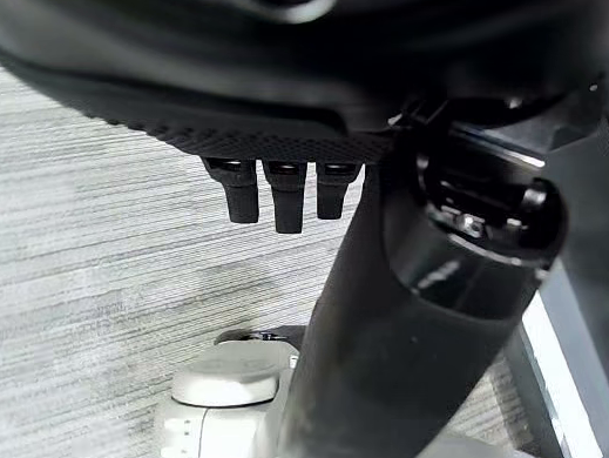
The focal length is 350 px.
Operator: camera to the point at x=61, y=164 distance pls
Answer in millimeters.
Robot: 586
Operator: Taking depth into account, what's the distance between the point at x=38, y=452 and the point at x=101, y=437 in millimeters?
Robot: 77
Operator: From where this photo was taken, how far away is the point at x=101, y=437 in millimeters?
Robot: 514
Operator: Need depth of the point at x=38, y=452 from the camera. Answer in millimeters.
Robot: 498
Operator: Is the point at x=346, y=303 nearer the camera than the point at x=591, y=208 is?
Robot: yes
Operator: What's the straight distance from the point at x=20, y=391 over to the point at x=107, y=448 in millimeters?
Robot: 138
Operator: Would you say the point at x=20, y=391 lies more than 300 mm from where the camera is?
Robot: yes
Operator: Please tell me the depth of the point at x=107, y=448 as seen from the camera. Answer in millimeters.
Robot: 512
